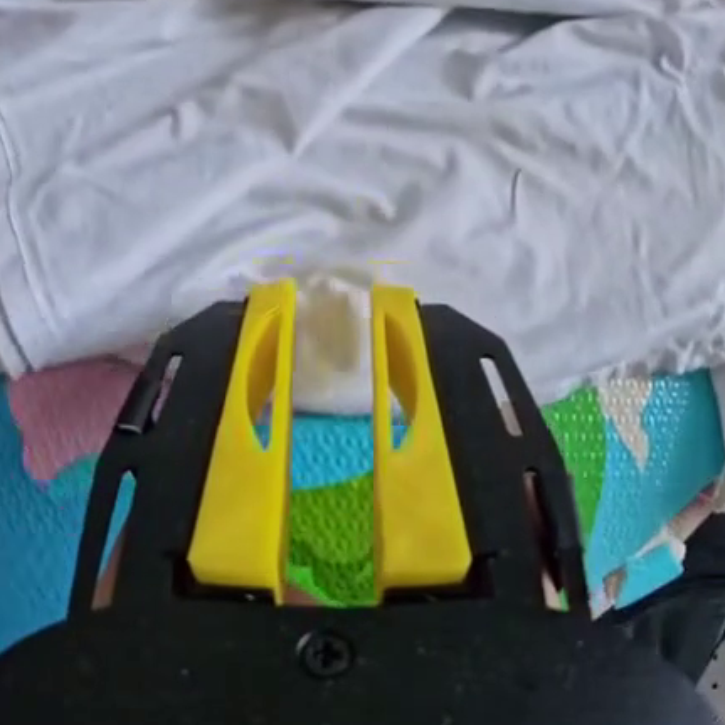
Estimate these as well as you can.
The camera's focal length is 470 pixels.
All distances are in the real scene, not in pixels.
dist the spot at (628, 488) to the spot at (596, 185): 0.185 m
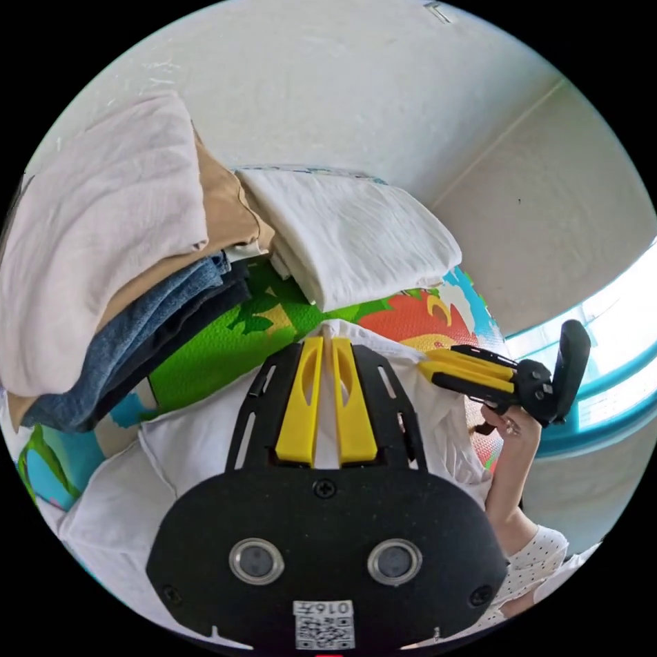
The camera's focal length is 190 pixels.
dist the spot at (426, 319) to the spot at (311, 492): 0.420 m
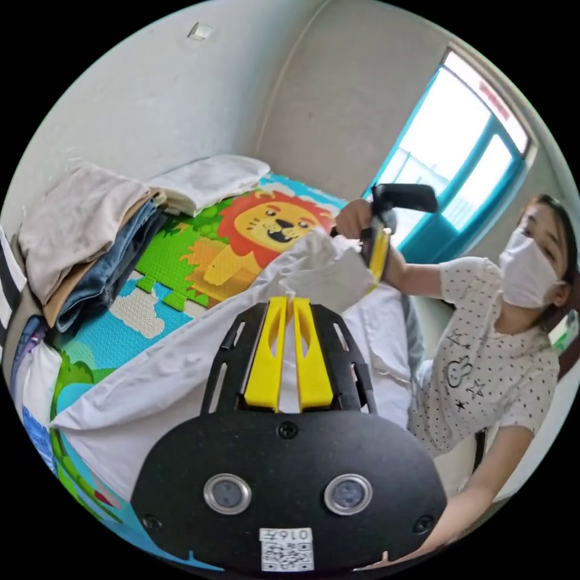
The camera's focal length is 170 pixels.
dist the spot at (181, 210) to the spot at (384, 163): 1.952 m
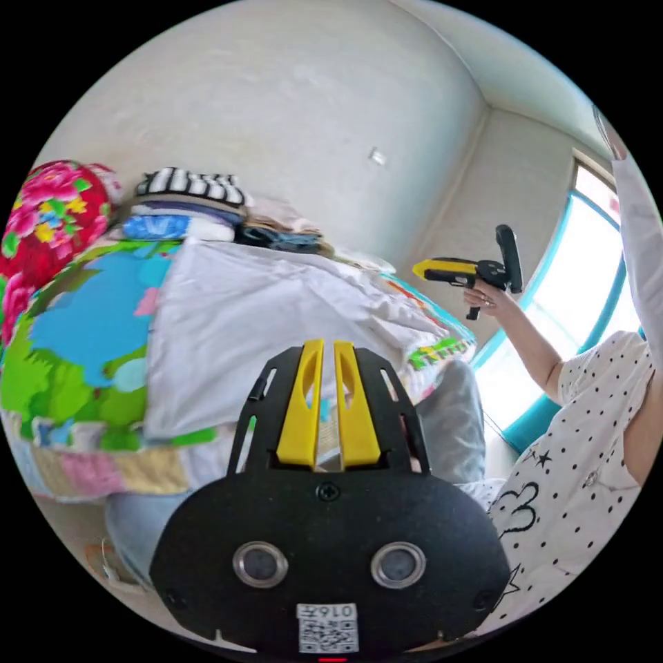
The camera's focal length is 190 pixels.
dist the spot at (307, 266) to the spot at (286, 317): 0.356 m
